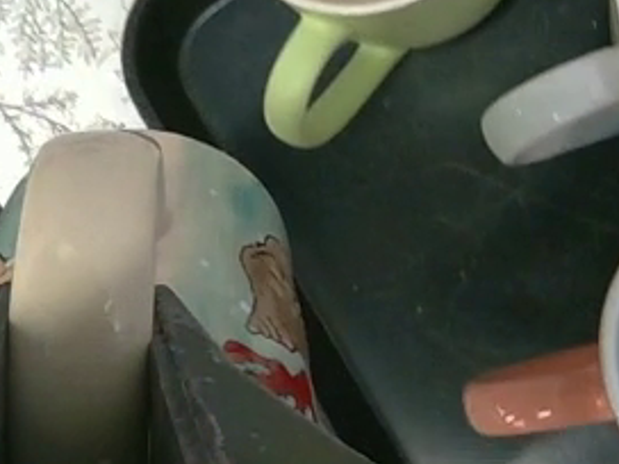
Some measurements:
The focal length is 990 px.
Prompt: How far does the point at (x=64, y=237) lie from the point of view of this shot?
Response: About 11.9 centimeters

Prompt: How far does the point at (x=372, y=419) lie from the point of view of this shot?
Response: About 37.2 centimeters

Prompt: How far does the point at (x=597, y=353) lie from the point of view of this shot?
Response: About 28.1 centimeters

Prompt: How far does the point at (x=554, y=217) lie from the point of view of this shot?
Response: About 35.9 centimeters

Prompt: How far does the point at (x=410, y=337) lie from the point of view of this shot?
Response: About 36.8 centimeters

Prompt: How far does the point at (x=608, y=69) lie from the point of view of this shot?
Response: About 28.1 centimeters

